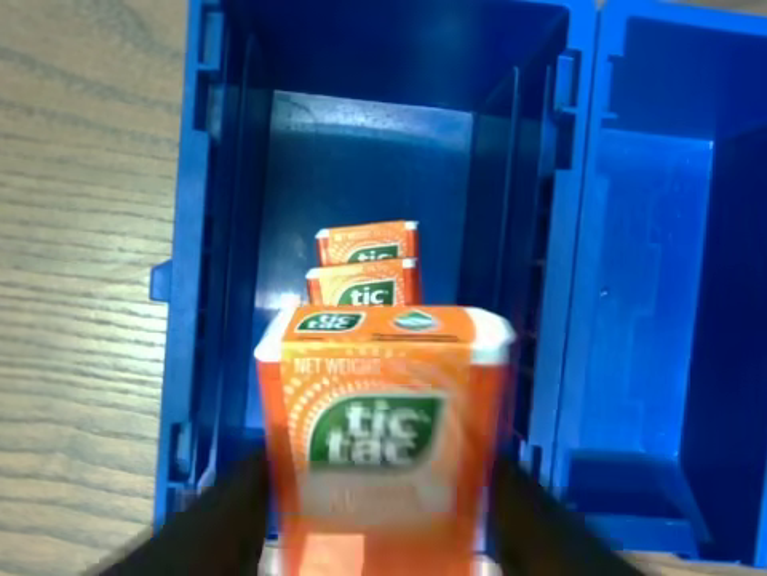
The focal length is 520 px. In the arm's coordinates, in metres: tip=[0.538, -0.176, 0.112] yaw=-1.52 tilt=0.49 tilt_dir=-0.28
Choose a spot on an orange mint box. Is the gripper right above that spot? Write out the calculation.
Orange mint box: at (381, 420)
Spot straight below the gripper: (370, 481)
Offset right in the image ~ 0.001 m
Offset up in the image ~ 0.014 m
Image right, in the arm's axes = (cos(yaw), sin(yaw)) = (cos(-1.52), sin(-1.52)) = (0.051, -0.999)
Image up, in the arm's axes = (-sin(yaw), cos(yaw)) = (0.999, 0.051)
Move = offset right * image right + offset up * image up = 0.001 * (0.051, -0.999) + 0.014 * (0.999, 0.051) = (0.014, 0.000) m
Target = tip + move = (0.538, -0.176) + (0.014, 0.000) = (0.552, -0.176) m
Distance to move = sqrt(0.014**2 + 0.000**2) = 0.014 m
Lined up (within 0.02 m)? 0.014 < 0.02, so yes
